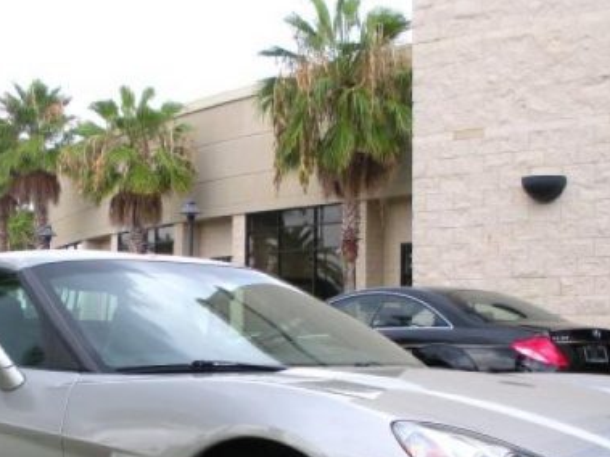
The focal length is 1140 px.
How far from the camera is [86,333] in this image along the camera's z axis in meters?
3.67

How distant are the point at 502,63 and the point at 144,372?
13.0 meters

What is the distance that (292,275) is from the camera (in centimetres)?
2760

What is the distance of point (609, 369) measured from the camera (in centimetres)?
974

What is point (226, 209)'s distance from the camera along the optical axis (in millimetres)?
29007

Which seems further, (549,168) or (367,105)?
(367,105)

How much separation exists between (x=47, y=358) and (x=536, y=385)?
1.57 meters

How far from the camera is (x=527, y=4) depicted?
15.6 m

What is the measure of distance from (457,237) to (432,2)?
340cm

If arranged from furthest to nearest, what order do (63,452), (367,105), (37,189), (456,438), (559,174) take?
(37,189) → (367,105) → (559,174) → (63,452) → (456,438)

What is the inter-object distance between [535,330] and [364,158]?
1424 cm

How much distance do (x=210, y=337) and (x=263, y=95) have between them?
21311 mm

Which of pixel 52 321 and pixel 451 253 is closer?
pixel 52 321

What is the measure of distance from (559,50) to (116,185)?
1687 cm

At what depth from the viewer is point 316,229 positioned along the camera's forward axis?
26.9 m

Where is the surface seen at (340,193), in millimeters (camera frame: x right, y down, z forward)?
(737, -718, 24168)

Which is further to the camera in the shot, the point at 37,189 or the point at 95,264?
the point at 37,189

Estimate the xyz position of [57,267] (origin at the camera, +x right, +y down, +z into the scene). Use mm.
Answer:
(-881, 139, 4018)

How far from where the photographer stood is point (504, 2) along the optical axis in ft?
52.0

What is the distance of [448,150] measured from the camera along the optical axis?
16.2m

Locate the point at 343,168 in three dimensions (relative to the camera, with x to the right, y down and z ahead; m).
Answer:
(0.77, -1.20, 23.14)

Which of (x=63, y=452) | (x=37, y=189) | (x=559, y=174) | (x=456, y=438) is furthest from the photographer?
(x=37, y=189)

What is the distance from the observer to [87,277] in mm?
3963
